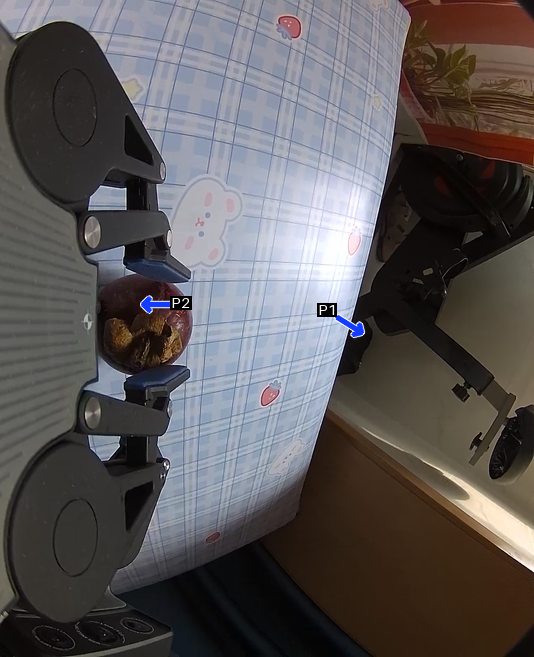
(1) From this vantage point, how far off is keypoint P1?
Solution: around 112.8 cm
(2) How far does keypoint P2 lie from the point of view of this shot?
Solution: around 14.2 cm
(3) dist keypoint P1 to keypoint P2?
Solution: around 108.9 cm
